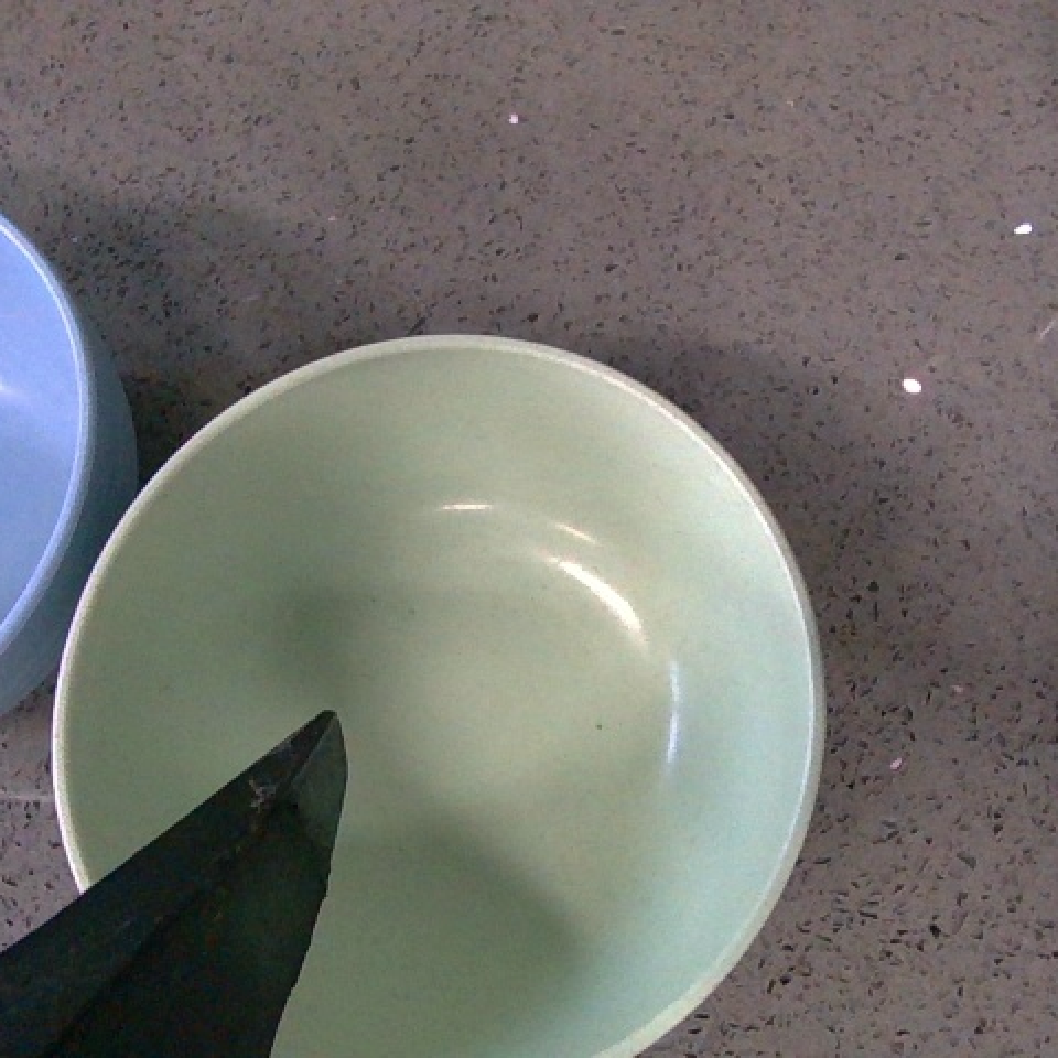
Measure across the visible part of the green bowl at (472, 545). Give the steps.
Physical size ≈ 13.1 cm
Edge pixels: (58, 697), (821, 697)
Size in the image = 821 - 58 = 763 px
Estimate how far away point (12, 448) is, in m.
0.219
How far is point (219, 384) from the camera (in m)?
0.227
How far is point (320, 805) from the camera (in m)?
0.092
